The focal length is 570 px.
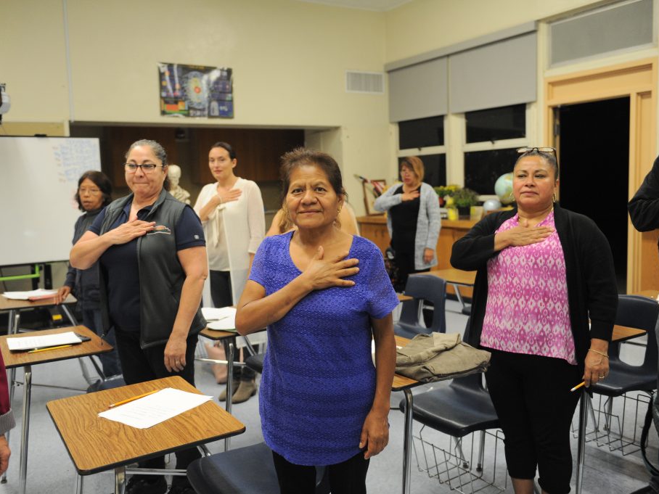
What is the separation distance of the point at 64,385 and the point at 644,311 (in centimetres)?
378

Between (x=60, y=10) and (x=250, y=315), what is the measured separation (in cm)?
556

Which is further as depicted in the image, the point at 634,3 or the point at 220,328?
the point at 634,3

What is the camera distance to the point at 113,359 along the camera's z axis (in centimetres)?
340

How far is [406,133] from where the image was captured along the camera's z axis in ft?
25.7

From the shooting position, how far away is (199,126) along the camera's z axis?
6.74 m

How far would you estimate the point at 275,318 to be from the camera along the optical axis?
1.42 metres

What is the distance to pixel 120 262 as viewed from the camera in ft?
7.22

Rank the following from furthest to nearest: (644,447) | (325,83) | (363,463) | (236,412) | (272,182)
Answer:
(272,182), (325,83), (236,412), (644,447), (363,463)

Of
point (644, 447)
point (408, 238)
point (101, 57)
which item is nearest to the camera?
point (644, 447)

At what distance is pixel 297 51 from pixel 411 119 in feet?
5.67

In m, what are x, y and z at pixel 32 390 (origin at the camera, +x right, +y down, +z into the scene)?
(-2.17, 1.05, 4.12)

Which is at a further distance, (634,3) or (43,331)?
(634,3)

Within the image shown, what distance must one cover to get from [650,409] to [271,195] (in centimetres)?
731

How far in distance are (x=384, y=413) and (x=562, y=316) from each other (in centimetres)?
84

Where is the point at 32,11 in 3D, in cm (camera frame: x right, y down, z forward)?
(-294, -233, 558)

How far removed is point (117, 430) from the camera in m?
1.59

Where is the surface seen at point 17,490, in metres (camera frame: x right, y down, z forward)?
(-1.47, 1.14, 2.65)

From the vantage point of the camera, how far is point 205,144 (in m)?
8.28

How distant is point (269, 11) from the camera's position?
274 inches

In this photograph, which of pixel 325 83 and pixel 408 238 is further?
pixel 325 83

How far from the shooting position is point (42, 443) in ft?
10.3

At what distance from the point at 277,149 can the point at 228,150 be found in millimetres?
5223
